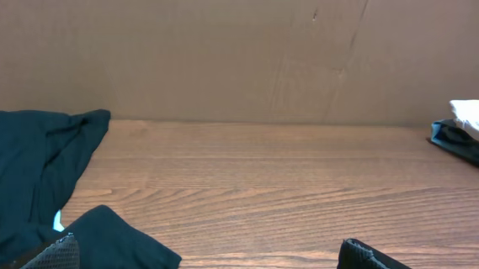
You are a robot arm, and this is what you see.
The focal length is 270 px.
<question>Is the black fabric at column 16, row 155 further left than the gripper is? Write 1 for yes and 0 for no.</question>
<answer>1</answer>
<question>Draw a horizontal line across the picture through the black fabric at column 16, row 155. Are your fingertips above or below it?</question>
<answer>below</answer>
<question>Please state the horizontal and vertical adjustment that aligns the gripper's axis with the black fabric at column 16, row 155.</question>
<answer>left: 281 mm and down: 104 mm</answer>
